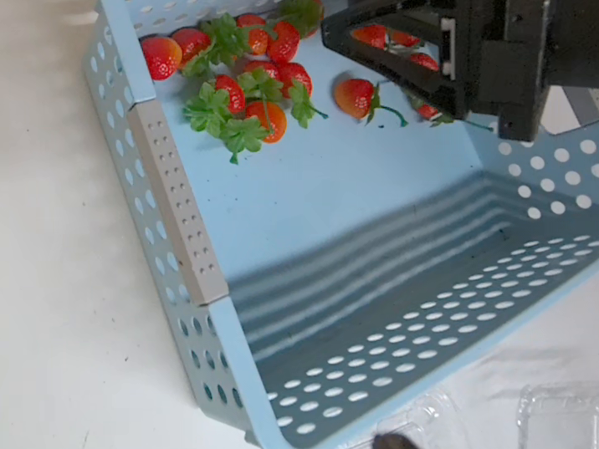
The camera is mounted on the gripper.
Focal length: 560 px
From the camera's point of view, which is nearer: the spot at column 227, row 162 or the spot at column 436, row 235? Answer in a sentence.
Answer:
Comparing the spot at column 227, row 162 with the spot at column 436, row 235, the nearer to the camera is the spot at column 227, row 162.
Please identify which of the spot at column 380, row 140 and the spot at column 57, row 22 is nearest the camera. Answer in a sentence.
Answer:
In the comparison between the spot at column 380, row 140 and the spot at column 57, row 22, the closer to the camera is the spot at column 57, row 22.
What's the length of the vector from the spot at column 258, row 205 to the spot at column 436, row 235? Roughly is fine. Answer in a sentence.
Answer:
Measured in 3D, the distance from the spot at column 258, row 205 to the spot at column 436, row 235 is 5 inches.
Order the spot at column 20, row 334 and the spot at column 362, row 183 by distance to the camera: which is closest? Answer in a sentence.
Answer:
Of the spot at column 20, row 334 and the spot at column 362, row 183, the camera is closer to the spot at column 20, row 334.
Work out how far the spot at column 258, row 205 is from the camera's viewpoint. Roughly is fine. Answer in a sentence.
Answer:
The spot at column 258, row 205 lies at roughly 13 inches from the camera.
